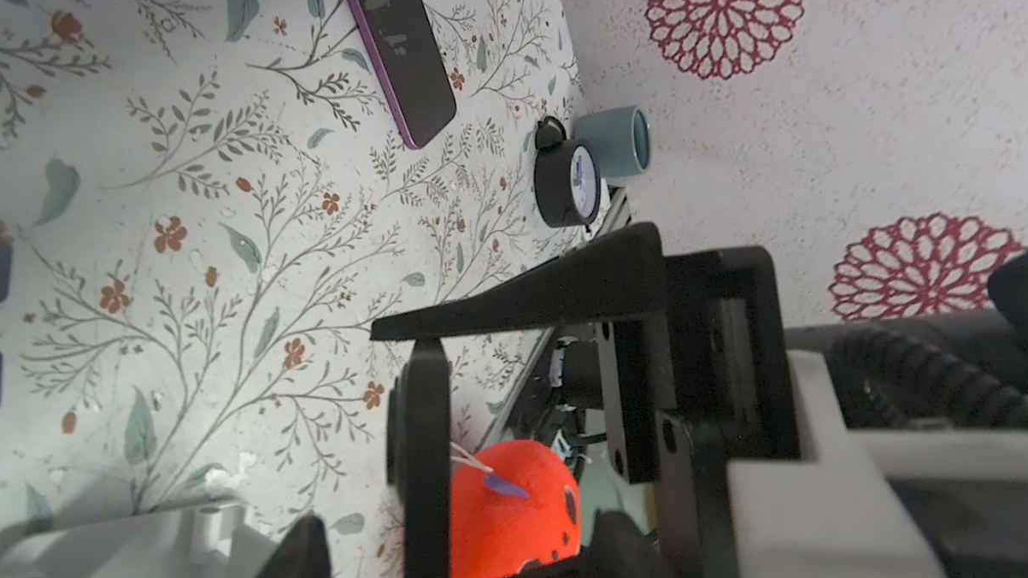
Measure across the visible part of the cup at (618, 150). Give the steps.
True size: about 8.0 cm
Endpoints: (602, 110), (630, 178)
Apparent size = sqrt((630 - 602)^2 + (178 - 110)^2) = 74 px
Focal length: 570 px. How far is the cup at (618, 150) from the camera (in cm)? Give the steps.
Depth = focal length * true size / apparent size = 570 * 8.0 / 74 = 61.6 cm
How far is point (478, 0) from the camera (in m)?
0.527
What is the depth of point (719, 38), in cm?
68.2
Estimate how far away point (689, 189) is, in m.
0.789
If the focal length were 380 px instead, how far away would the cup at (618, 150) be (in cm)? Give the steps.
Depth = focal length * true size / apparent size = 380 * 8.0 / 74 = 41.1 cm
